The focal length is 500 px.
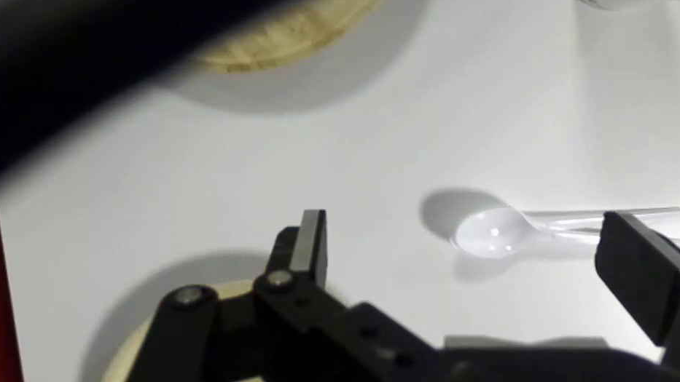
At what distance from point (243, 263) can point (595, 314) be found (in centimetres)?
25.4

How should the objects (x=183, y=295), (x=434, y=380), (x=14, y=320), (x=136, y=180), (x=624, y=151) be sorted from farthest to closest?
(x=14, y=320) → (x=136, y=180) → (x=624, y=151) → (x=183, y=295) → (x=434, y=380)

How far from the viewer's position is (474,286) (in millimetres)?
356

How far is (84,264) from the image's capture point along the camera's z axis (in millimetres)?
382

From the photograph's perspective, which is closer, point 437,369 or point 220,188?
point 437,369

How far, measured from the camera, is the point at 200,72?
353mm

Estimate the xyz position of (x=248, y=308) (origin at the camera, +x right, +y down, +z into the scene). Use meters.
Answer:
(-0.021, 0.027, 0.116)

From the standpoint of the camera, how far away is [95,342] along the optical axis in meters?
0.39

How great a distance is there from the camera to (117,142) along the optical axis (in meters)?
0.37

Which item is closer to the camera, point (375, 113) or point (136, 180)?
point (375, 113)

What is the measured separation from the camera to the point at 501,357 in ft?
0.28

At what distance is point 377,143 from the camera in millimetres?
348

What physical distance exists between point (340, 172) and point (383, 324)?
0.864 ft

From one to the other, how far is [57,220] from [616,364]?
390 mm

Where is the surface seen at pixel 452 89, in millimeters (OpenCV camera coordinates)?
(78, -70, 337)

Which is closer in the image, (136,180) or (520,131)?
(520,131)

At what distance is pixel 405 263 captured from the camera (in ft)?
1.18

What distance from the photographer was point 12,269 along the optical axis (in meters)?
0.39

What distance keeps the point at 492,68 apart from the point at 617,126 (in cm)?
9.4

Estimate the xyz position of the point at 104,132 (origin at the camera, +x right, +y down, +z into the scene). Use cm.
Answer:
(-16.9, -4.3, 36.6)

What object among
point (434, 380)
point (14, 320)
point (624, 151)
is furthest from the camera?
point (14, 320)

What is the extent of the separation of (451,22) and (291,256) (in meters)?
0.26

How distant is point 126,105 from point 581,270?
0.34 meters
